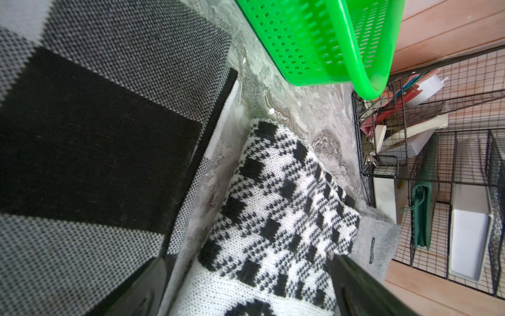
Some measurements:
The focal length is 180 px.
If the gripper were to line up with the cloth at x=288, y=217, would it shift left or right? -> Right.
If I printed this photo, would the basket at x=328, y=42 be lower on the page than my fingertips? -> No.
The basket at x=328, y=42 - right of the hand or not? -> Yes.
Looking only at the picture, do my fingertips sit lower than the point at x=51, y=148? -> Yes.
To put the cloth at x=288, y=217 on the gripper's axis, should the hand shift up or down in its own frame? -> Down.
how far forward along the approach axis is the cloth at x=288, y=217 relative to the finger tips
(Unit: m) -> 0.064m.
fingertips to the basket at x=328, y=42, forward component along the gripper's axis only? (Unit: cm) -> 11.3cm.
